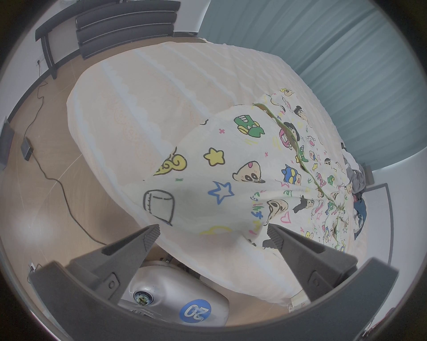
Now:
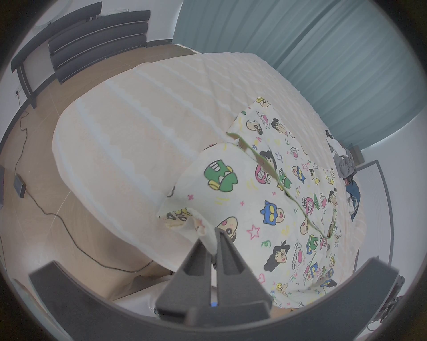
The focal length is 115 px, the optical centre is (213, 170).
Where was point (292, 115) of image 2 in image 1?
[310, 116]
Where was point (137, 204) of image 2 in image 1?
[140, 151]
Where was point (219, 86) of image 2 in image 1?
[243, 72]
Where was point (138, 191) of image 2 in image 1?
[146, 138]
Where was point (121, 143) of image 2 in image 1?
[140, 93]
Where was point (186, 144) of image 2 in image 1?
[205, 107]
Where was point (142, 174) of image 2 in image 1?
[154, 123]
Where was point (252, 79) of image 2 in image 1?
[275, 75]
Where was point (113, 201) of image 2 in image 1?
[115, 146]
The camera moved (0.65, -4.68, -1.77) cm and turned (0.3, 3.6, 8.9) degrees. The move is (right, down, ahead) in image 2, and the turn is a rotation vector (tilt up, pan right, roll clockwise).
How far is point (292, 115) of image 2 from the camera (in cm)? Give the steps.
Same point in image 1: (310, 116)
Lens distortion: too large to triangulate
Depth ≈ 41.6 cm
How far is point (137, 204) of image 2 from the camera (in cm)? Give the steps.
Same point in image 1: (140, 151)
Lens distortion: too large to triangulate
Depth ≈ 11.9 cm
